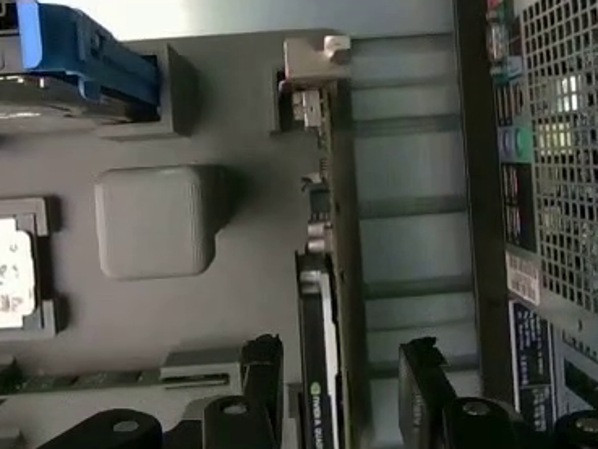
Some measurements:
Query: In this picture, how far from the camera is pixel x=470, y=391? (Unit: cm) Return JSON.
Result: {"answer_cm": 32.0}
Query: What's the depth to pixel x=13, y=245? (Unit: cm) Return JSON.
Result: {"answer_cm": 29.1}
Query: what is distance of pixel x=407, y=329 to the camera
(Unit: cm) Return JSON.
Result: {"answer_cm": 31.8}
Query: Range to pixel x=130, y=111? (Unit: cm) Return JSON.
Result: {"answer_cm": 24.7}
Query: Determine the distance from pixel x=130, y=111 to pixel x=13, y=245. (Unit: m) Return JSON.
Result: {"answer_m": 0.094}
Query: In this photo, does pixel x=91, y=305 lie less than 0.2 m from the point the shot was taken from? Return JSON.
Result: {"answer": false}
